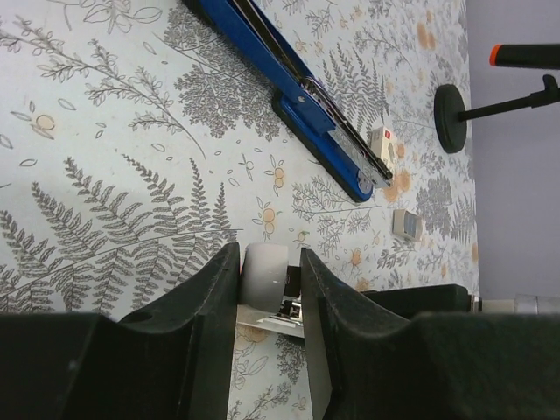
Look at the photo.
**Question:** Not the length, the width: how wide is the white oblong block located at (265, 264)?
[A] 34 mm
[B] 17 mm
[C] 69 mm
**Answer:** [B]

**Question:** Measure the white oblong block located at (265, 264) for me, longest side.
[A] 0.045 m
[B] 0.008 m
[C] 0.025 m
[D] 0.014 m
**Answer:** [C]

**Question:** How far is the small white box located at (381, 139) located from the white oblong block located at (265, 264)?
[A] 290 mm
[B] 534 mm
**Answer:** [A]

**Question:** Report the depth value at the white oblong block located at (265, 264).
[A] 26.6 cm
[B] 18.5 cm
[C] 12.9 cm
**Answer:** [C]

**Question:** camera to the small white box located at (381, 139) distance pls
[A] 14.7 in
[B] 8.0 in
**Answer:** [A]

